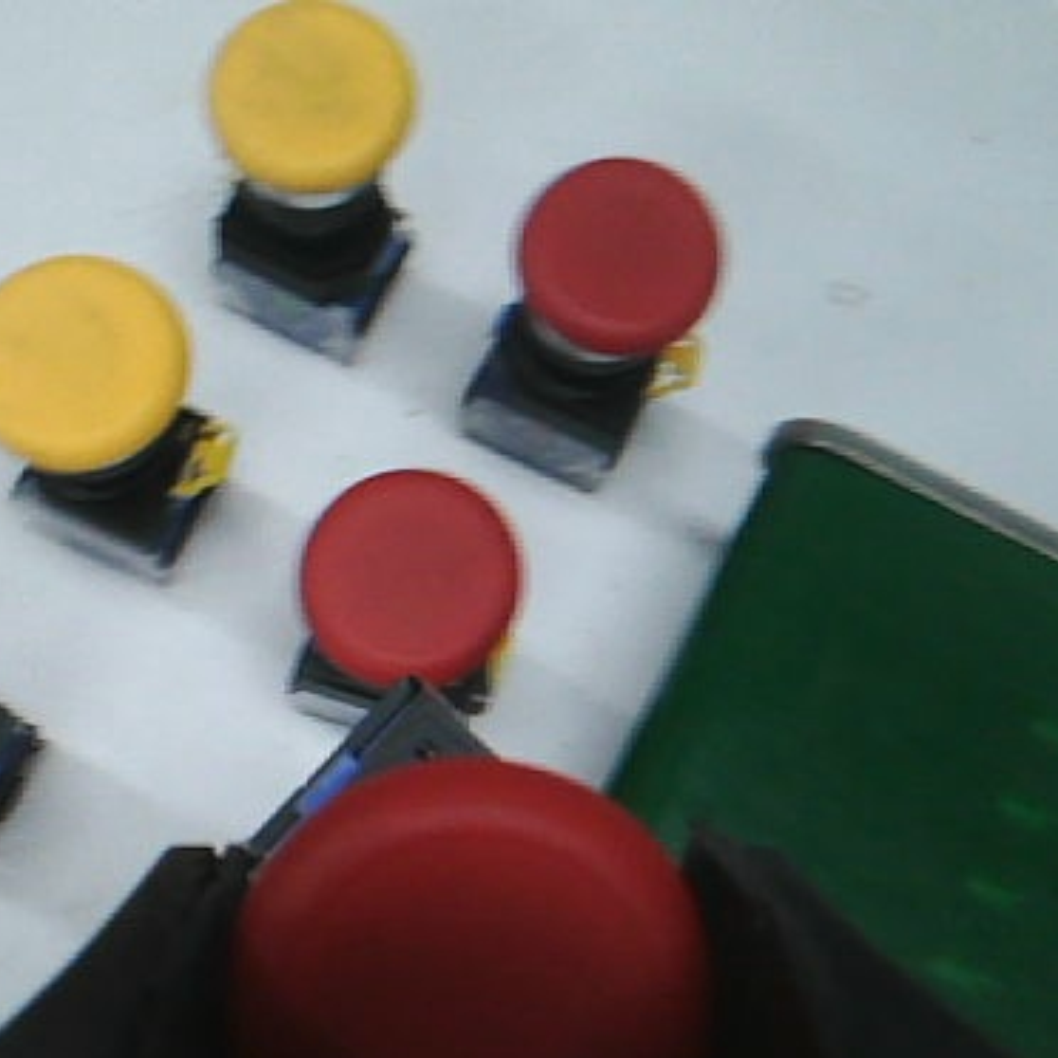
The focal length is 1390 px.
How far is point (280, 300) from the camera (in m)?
0.302
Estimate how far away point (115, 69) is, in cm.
33.3
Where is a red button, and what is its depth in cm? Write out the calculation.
Pixel: (615, 243)
Opposite edges: (519, 257), (718, 257)
Size in pixels = 718 - 519 = 199 px
Real size ≈ 3.6 cm
Distance = focal length · real size / size in pixels = 1390 · 3.6 / 199 = 25.1 cm
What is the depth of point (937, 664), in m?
0.241
